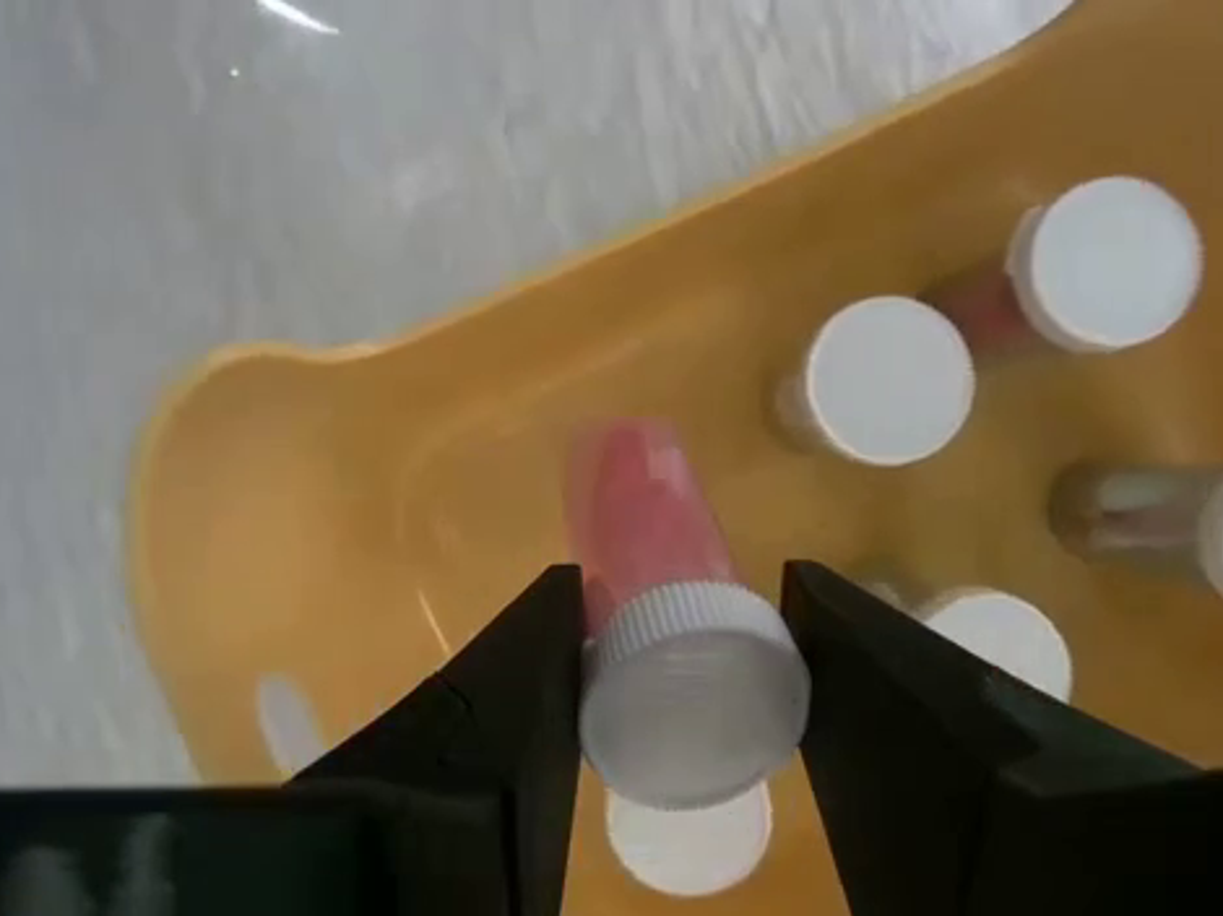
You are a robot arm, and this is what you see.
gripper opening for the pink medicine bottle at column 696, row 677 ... 0.8 inches
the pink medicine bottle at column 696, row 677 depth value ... 3.4 inches
